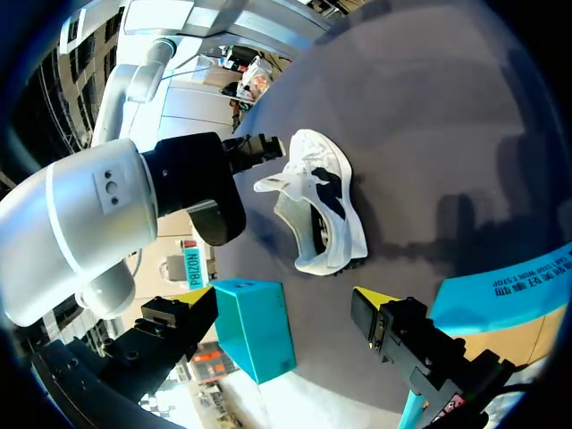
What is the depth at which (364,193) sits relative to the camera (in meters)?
0.31

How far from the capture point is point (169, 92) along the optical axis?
193.8cm

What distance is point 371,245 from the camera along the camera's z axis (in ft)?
0.98

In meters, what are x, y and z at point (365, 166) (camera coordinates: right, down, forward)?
(0.142, -0.093, 0.304)

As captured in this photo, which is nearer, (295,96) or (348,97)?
(348,97)

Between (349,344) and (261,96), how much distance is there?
0.80 metres

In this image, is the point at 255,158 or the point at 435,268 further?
the point at 435,268

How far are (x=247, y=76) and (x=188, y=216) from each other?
1968 millimetres

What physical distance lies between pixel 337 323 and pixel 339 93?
499mm

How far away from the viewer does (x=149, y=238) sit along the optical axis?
0.384 ft

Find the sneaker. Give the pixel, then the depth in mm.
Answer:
[326, 210], 279 mm

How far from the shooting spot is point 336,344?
35.0 centimetres

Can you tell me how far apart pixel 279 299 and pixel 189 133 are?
8.298 feet

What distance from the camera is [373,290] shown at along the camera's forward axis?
29.3 centimetres

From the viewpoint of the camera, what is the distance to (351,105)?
0.31 meters

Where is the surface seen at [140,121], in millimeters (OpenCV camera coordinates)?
(-1483, -1012, 1328)

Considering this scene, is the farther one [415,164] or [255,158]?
[415,164]

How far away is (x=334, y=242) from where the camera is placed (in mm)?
272
